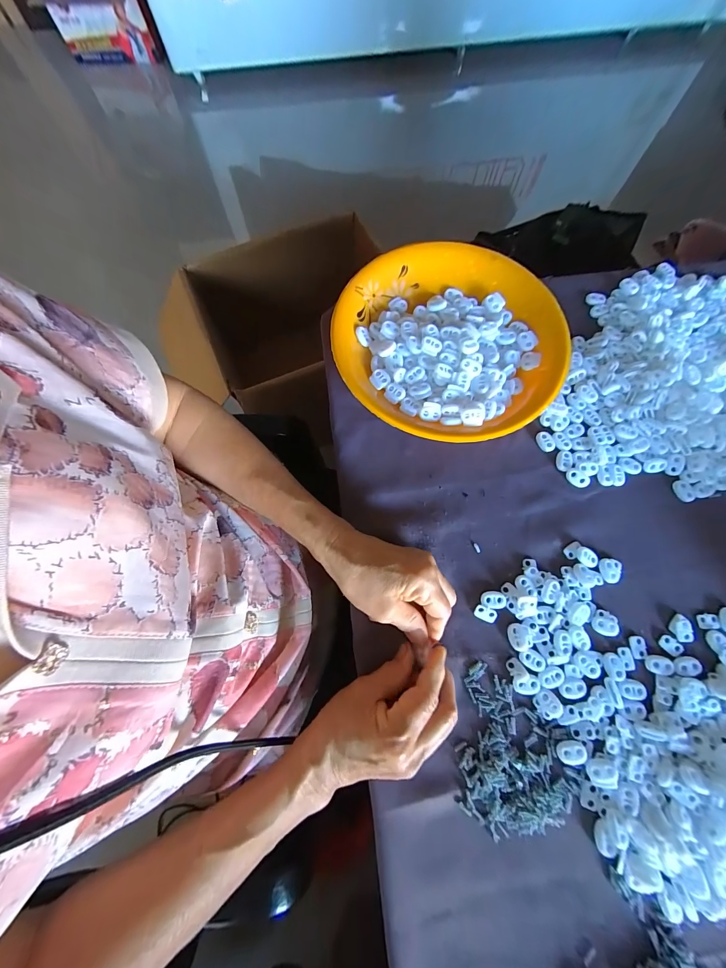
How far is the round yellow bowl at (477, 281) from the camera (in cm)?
35.9
